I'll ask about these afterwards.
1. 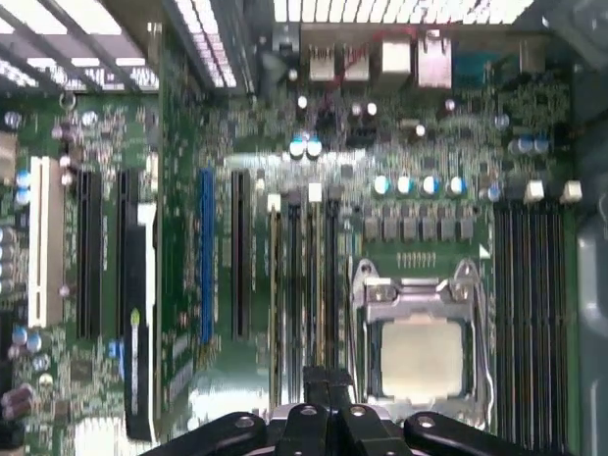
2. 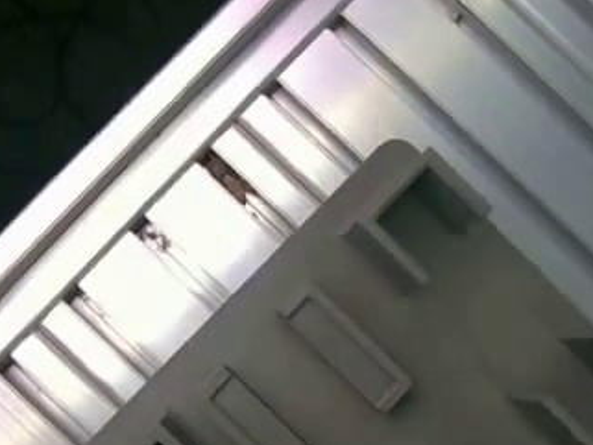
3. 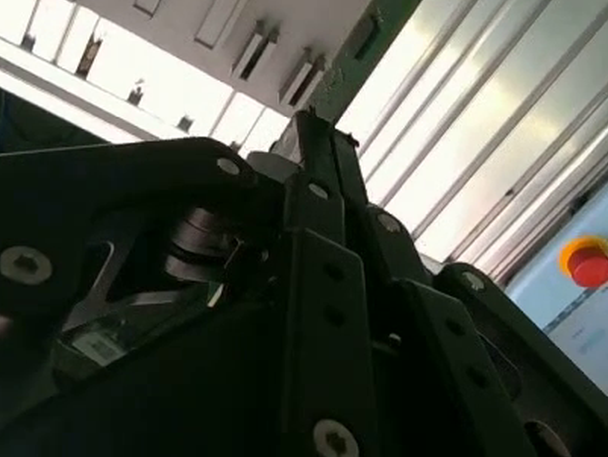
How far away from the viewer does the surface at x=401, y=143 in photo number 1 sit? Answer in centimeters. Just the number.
21.7

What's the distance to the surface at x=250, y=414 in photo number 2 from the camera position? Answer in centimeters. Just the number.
27.8

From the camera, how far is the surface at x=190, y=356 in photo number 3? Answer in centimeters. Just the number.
7.6

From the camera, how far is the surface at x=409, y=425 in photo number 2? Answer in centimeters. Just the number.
28.9

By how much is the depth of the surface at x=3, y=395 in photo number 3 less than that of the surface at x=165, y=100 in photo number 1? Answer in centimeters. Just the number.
7.7

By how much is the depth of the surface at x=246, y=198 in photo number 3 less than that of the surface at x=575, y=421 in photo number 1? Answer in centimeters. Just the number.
9.5

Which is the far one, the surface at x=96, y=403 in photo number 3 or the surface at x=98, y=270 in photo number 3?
surface at x=98, y=270 in photo number 3

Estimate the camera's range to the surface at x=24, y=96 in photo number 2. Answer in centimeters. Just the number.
114.3

